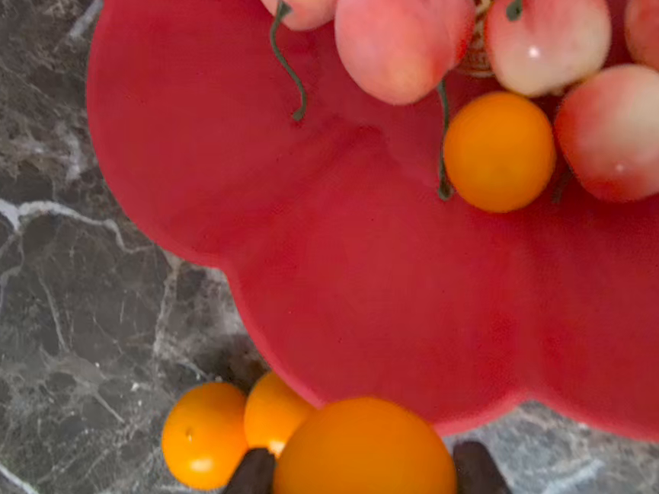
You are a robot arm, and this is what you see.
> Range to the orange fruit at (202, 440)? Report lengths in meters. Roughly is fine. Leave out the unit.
0.17
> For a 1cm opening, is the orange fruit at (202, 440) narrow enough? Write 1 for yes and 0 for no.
0
